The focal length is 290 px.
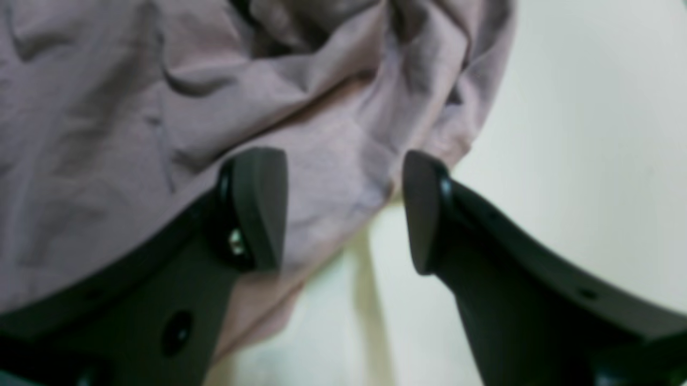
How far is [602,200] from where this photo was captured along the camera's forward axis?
194 mm

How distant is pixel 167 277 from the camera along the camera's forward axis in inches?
2.46

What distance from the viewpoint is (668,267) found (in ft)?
0.67

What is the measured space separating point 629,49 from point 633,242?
13.4 cm

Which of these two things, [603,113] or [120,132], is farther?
[603,113]

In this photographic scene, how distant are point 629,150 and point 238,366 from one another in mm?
280

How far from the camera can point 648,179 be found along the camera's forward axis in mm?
203

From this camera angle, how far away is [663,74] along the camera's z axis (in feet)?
0.68

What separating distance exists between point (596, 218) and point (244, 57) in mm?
240

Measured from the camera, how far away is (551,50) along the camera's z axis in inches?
7.43

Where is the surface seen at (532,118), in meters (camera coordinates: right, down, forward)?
(0.119, -0.048, 0.185)

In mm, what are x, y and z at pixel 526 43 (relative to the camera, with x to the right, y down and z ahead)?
(116, -95, 185)

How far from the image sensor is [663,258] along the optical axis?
0.20 metres

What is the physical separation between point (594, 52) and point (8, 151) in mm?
343

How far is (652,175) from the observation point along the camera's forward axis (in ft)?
0.67

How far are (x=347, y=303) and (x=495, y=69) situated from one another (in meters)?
0.16

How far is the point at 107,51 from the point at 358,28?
4.86 inches

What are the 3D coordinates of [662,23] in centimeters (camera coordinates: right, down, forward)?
(23.2, -12.4, 20.9)

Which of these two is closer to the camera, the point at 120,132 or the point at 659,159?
the point at 120,132

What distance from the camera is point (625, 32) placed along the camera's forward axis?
201mm

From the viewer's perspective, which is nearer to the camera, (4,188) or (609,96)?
(4,188)
